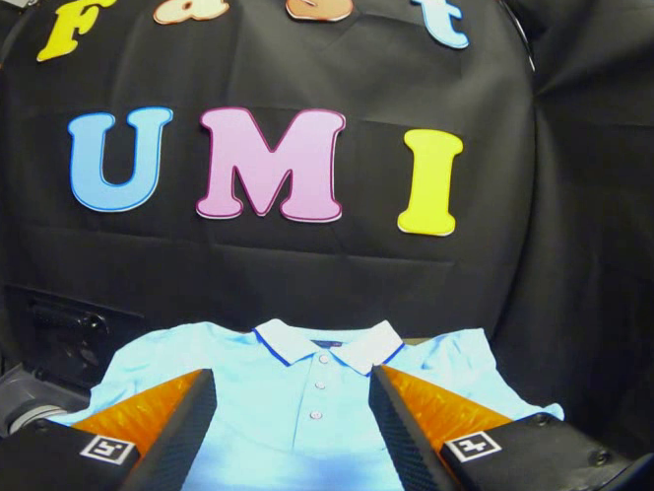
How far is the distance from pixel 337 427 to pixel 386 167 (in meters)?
0.683

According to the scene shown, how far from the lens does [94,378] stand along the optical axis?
15.97 inches

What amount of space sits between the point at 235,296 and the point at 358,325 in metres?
0.335

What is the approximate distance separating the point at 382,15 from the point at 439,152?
48.9cm

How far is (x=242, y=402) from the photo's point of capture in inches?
9.33

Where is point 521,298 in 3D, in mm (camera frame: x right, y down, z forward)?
(563, 175, 799)

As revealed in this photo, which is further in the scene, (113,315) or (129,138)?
(129,138)

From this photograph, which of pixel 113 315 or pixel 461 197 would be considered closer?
pixel 113 315

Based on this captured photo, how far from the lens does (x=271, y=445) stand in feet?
0.617

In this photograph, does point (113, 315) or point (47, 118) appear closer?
point (113, 315)

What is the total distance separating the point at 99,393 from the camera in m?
0.191

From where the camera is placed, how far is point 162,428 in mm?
81

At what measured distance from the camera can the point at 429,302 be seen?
2.750 ft

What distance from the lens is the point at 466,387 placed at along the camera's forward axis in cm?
25.8

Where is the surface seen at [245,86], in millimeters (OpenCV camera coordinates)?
(-196, -459, 701)

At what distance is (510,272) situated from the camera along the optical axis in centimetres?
83.6

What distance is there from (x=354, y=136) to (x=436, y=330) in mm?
640
